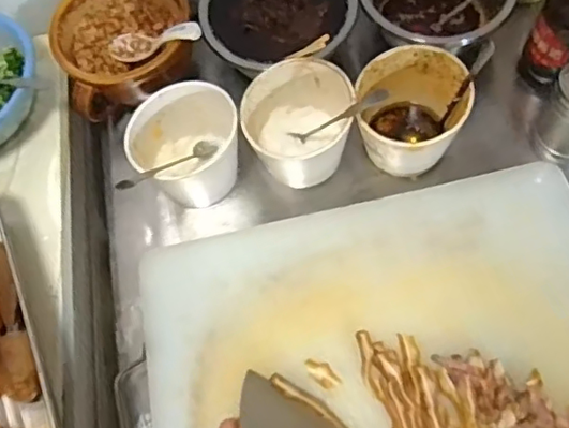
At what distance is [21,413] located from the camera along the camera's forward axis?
55.7 centimetres

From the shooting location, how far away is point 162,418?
0.588m

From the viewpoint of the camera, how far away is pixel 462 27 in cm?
75.2

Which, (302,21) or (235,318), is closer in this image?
(235,318)

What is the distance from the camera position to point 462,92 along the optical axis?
61.9cm

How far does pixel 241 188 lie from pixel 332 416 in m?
0.269

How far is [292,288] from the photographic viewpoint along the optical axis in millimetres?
627

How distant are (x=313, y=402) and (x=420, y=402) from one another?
0.306ft

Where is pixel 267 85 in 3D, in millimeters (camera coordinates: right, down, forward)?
(-18, -133, 652)

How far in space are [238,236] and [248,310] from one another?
74 mm

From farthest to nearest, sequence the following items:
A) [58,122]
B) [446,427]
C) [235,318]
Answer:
[58,122], [235,318], [446,427]

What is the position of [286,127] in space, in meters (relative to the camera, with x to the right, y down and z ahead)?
(0.002, -0.095, 0.693)

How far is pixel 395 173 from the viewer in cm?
68.5

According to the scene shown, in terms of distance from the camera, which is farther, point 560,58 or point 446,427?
point 560,58

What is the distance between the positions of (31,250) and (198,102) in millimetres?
233

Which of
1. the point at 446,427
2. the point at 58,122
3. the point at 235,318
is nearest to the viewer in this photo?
the point at 446,427

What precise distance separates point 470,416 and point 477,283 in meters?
0.125

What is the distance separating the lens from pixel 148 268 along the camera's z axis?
638 millimetres

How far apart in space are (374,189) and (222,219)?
17.0cm

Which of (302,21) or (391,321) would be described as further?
(302,21)

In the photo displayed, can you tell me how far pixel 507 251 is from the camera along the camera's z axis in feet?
2.040

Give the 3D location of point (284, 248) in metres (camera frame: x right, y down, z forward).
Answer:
(0.000, 0.033, 0.641)

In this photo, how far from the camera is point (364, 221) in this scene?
645 millimetres
